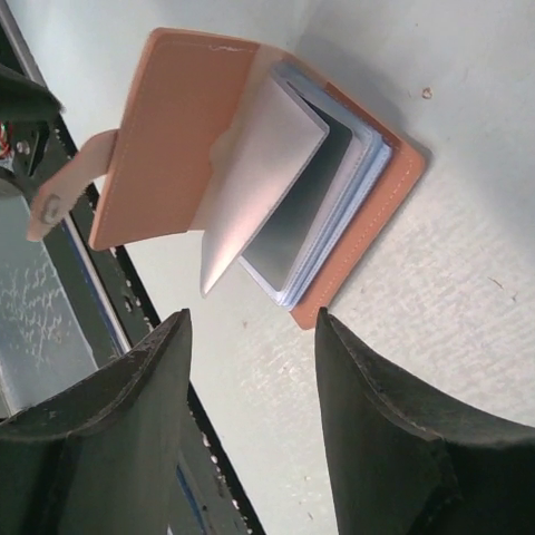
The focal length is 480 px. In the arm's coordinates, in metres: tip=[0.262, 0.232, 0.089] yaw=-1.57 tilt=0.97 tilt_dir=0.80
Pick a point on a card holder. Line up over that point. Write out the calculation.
Card holder: pixel (219, 112)
Where the gripper would land: (391, 271)
Offset right in the image ≈ -0.065 m
Offset up in the image ≈ 0.064 m
Image right, in the arm's axes = (cos(yaw), sin(yaw)) = (cos(-1.57), sin(-1.57)) = (0.001, -1.000)
Image up, in the arm's axes = (-sin(yaw), cos(yaw)) = (1.000, 0.001)
Move = offset right × image right + offset up × image up = -0.065 × (0.001, -1.000) + 0.064 × (1.000, 0.001) = (0.064, 0.065) m
New position = tip + move = (0.262, 0.232) + (0.064, 0.065) = (0.326, 0.297) m
Distance to move = √(0.064² + 0.065²) = 0.091 m
Lined up to begin with (within 0.02 m)? 0.091 ≥ 0.02, so no
